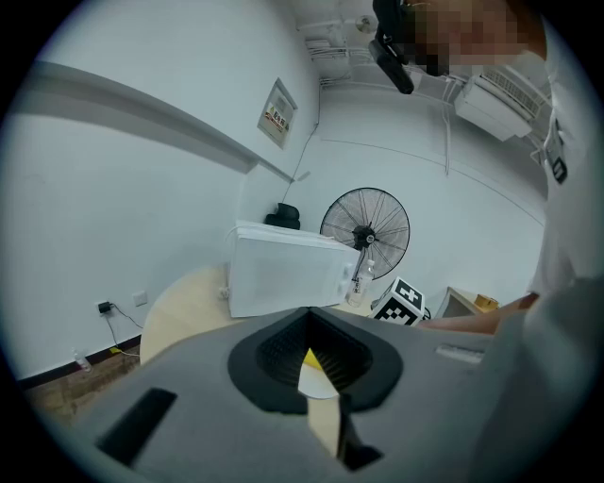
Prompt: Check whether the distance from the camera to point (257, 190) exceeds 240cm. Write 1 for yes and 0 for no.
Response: 0

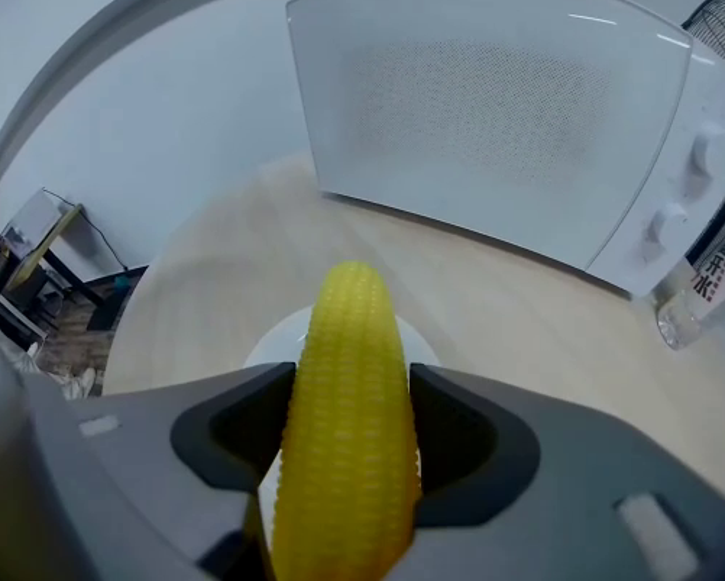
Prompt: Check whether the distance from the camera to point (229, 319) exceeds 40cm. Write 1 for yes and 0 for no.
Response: 0

